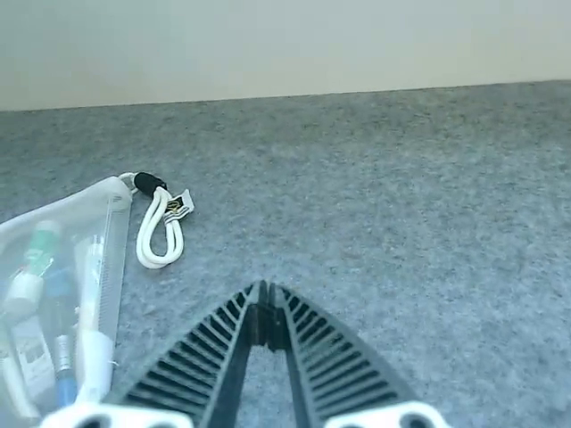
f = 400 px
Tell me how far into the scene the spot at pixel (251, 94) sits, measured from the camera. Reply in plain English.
Close to 18.4 inches.
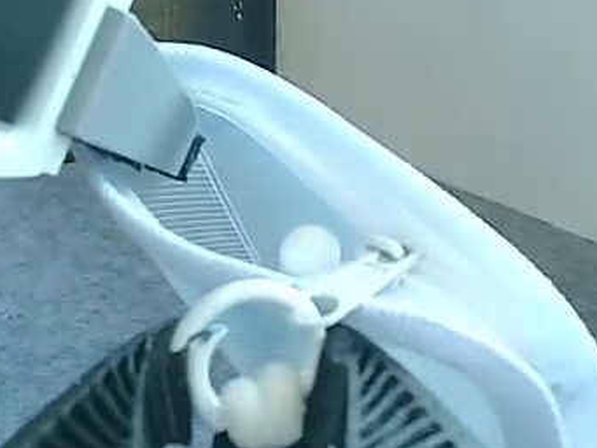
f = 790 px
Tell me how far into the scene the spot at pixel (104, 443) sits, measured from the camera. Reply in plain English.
Close to 3.9 inches.
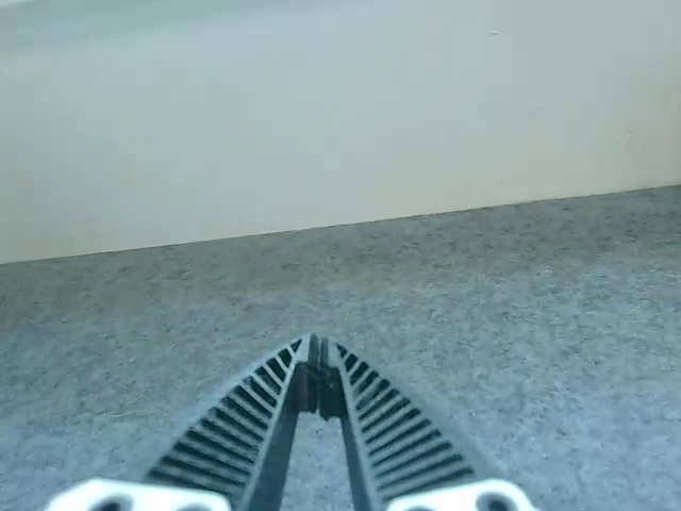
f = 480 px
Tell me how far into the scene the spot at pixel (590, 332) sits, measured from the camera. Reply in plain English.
Close to 12.3 inches.
